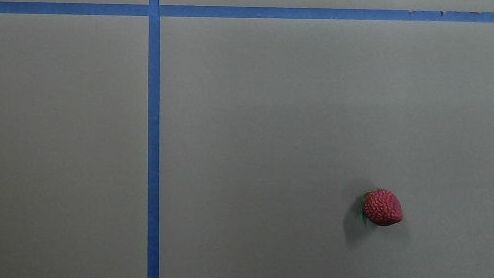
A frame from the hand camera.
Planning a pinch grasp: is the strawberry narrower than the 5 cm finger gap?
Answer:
Yes.
